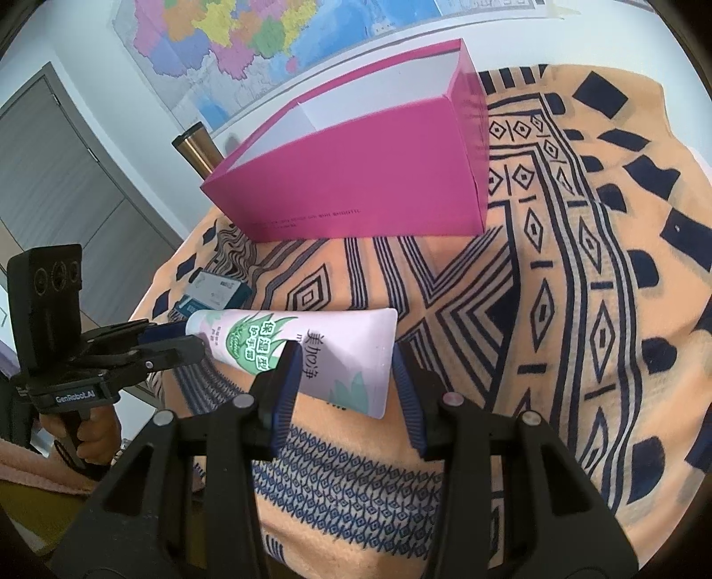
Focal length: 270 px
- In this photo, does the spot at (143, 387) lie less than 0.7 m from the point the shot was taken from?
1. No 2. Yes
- 1
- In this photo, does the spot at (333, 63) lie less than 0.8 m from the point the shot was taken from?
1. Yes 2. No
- 1
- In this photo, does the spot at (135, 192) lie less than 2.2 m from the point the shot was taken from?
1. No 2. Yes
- 2
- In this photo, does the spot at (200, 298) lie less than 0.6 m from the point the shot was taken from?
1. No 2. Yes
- 2
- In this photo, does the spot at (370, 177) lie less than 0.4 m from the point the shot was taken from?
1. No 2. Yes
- 2
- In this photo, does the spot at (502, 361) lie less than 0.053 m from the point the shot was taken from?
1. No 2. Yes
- 1
